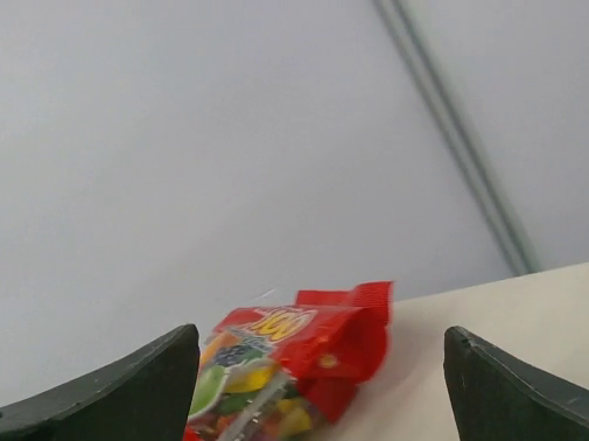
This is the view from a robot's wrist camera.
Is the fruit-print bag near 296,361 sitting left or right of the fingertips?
left

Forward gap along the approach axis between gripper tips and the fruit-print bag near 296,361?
3.5 centimetres

